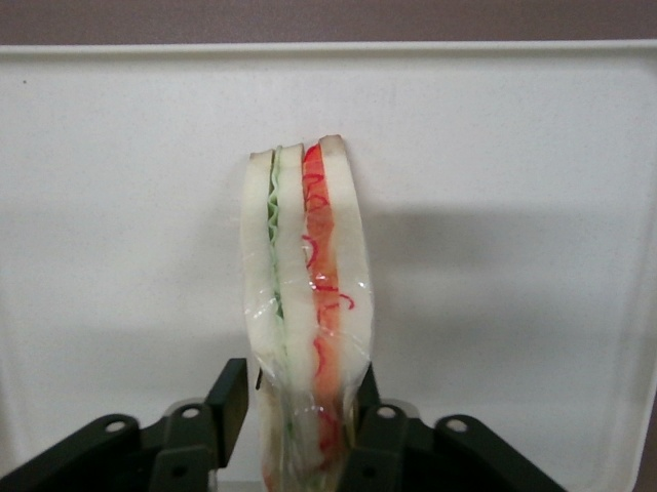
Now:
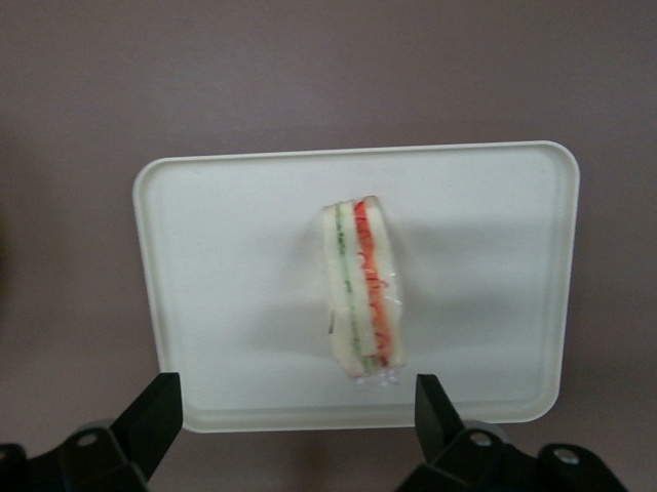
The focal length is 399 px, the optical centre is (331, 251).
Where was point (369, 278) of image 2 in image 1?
[318, 288]
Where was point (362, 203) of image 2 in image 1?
[318, 148]
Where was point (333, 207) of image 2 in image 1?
[266, 155]
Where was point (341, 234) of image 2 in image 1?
[274, 202]
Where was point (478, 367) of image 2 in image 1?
[502, 432]
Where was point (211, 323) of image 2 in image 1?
[68, 343]
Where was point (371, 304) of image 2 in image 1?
[315, 343]
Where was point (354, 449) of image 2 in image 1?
out of view
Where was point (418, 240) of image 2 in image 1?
[414, 220]
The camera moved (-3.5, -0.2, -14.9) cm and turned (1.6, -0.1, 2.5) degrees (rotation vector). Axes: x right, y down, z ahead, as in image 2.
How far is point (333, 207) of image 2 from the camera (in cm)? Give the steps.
Match in image 1: (266, 155)
Lens distortion: small
Corrected for the turn = (266, 155) rotated by (-1.6, 0.1, -2.5) degrees = (263, 170)
Shift in x = 263 − 333 = -70 px
Pixels from centre = 263 − 331 = -68 px
Depth = (focal length × move right − pixels from centre × move ahead) / shift = (399 × (-3.5) − (-68) × (-14.9)) / (-70) = (-1396.5 − 1013.2) / (-70) = -2409.7 / (-70) = 34.4 cm
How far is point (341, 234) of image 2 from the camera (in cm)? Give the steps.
Match in image 1: (274, 202)
Lens distortion: small
Corrected for the turn = (274, 202) rotated by (-1.6, 0.1, -2.5) degrees = (273, 216)
Shift in x = 273 − 341 = -68 px
Pixels from centre = 273 − 331 = -58 px
Depth = (focal length × move right − pixels from centre × move ahead) / shift = (399 × (-3.5) − (-58) × (-14.9)) / (-68) = (-1396.5 − 864.2) / (-68) = -2260.7 / (-68) = 33.2 cm
